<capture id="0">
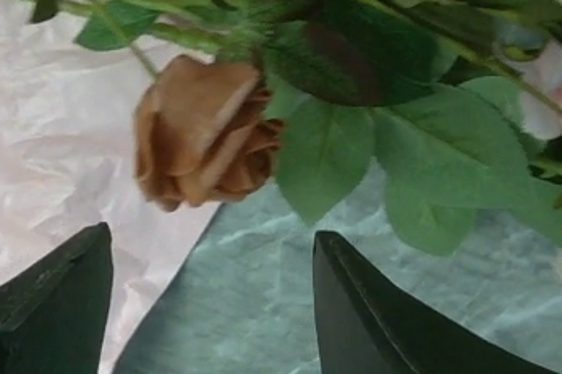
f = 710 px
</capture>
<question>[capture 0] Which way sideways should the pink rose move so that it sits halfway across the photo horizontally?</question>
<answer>left</answer>
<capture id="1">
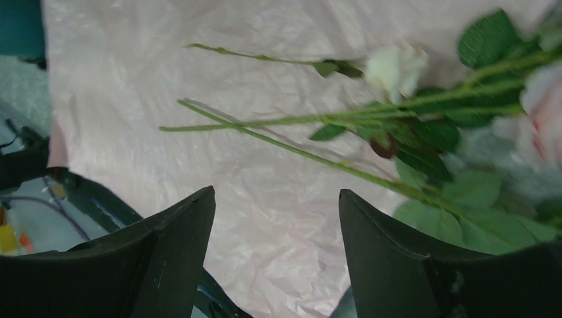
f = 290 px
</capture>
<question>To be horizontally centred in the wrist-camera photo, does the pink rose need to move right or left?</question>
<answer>left</answer>
